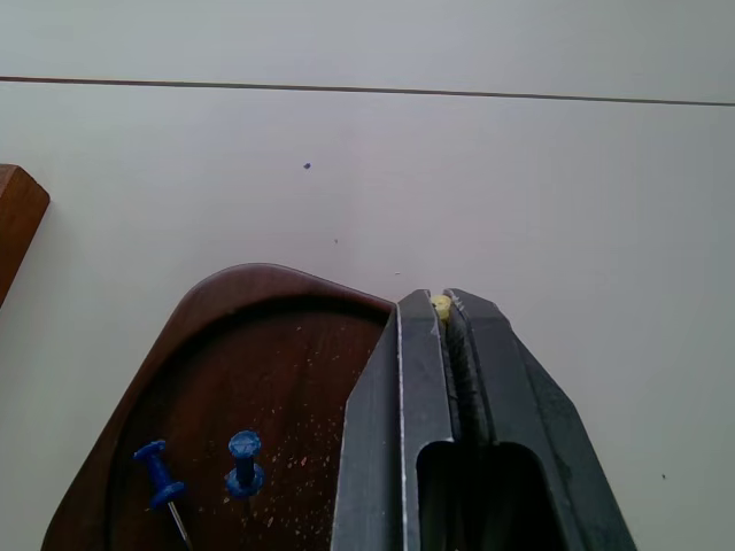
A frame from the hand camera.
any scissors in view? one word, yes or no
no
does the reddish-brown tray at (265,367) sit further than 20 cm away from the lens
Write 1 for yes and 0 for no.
0
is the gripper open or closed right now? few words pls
nearly closed, on something small and yellow
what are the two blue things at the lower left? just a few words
blue pushpins
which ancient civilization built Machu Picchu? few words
the Inca
